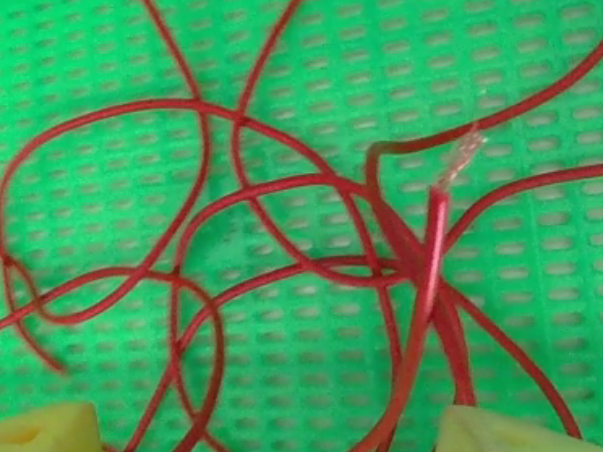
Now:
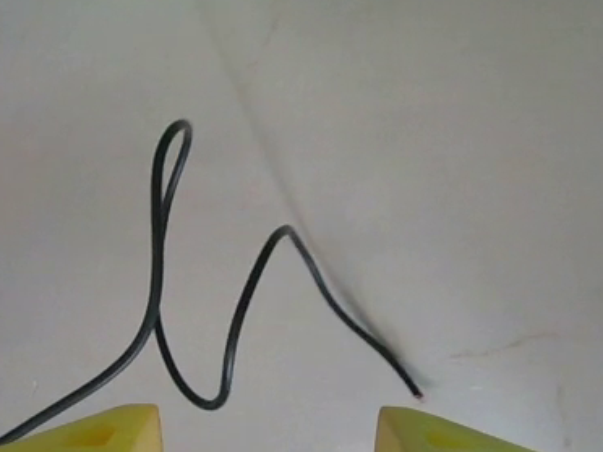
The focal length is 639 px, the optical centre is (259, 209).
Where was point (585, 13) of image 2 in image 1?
out of view
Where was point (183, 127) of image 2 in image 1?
out of view
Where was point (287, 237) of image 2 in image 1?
out of view
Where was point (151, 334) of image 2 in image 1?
out of view
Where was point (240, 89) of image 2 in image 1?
out of view
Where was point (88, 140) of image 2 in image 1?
out of view
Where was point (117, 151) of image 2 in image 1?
out of view
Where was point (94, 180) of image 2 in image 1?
out of view
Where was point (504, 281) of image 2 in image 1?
out of view
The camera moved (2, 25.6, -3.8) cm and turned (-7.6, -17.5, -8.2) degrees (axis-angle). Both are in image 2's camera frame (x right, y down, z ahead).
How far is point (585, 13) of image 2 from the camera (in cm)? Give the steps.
Same point in image 1: out of view, so can't triangulate
Depth by eye ~ 19.4 cm
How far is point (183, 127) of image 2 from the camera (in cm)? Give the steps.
Same point in image 1: out of view, so can't triangulate
Depth by eye ~ 29.9 cm
